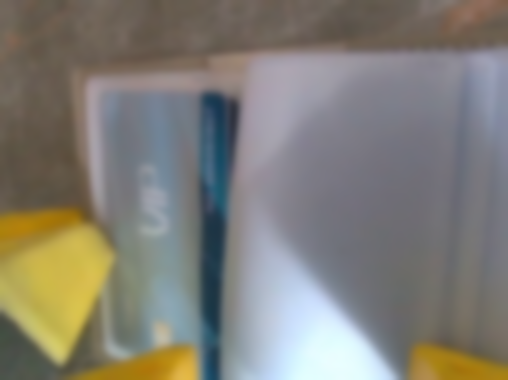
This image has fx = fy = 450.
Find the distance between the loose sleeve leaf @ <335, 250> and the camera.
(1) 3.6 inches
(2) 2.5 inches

1

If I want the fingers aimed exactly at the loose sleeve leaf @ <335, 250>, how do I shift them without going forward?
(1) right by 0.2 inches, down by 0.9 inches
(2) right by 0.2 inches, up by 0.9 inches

2

